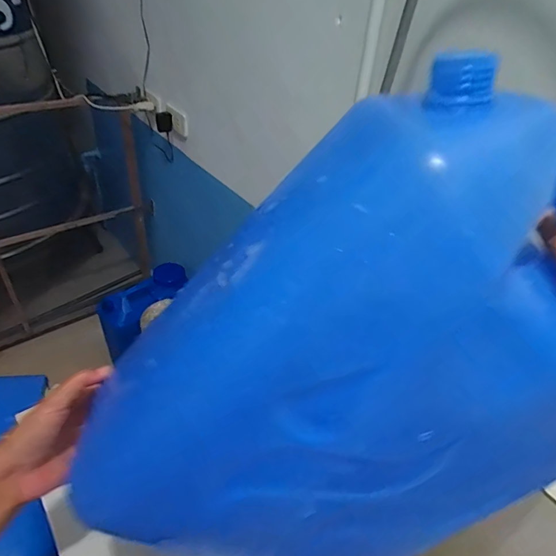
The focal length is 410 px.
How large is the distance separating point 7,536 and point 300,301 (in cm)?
59.4

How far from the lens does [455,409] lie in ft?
0.802

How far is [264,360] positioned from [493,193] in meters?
0.145

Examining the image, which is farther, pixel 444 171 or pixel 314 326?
pixel 314 326

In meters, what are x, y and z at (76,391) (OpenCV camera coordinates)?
(-0.177, 0.100, 0.359)

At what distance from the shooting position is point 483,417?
0.822ft

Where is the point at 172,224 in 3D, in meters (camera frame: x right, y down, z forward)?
(-0.458, -0.232, 1.785)

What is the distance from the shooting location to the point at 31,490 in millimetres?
337

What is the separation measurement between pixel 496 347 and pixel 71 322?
6.078 feet

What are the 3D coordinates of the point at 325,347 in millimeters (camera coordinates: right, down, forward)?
(26, 38, 223)

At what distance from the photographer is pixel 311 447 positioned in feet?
0.839

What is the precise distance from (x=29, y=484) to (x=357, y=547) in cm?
27.5

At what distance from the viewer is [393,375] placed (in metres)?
0.229

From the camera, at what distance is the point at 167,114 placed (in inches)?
49.04

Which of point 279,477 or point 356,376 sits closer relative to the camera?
point 356,376

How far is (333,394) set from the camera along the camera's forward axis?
23.6 centimetres

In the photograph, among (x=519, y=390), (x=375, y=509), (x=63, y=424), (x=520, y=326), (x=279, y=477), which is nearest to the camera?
(x=520, y=326)

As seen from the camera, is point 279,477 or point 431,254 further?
point 279,477

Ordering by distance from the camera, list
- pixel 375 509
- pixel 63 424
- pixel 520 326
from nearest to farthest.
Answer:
pixel 520 326, pixel 375 509, pixel 63 424

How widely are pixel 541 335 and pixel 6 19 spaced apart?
1.615 meters

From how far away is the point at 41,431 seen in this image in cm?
33.9

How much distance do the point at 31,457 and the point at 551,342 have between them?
0.392m

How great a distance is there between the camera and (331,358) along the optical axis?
22.6 centimetres
